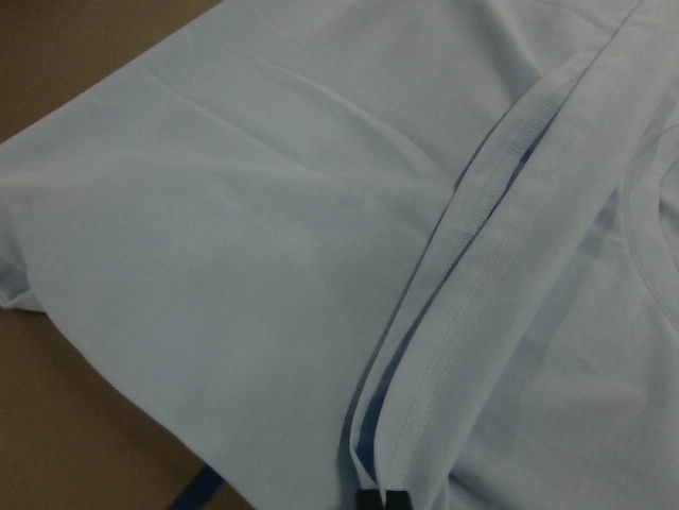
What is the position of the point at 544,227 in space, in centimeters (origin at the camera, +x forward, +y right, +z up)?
(24.6, 10.2, 1.3)

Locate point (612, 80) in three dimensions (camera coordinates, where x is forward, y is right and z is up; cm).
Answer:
(31.1, 17.3, 11.0)

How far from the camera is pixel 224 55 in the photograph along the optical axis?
31.7 cm

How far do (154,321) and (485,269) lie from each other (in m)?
0.155

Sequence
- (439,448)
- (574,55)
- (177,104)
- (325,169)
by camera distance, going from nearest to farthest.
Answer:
(439,448)
(325,169)
(177,104)
(574,55)

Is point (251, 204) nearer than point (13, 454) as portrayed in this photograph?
No

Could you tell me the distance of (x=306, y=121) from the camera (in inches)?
11.32

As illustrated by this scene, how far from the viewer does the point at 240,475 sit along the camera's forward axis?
0.189 m

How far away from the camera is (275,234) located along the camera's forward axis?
0.246 m

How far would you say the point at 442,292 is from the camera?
0.227 m

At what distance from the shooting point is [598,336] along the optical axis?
222mm

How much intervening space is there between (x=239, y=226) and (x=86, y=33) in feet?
0.636

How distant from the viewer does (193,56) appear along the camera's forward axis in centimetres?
31.6

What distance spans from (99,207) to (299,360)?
13.3cm

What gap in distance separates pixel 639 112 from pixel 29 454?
14.19 inches

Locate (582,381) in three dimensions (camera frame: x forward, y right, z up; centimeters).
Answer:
(21.1, 10.4, -5.5)

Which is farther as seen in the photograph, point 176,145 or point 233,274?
point 176,145

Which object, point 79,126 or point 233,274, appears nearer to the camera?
point 233,274

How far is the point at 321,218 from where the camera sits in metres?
0.252

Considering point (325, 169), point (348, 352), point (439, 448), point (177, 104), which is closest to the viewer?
point (439, 448)

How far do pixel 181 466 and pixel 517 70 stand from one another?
11.52 inches

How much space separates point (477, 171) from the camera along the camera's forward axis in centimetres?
27.0

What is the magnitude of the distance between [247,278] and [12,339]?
0.344ft
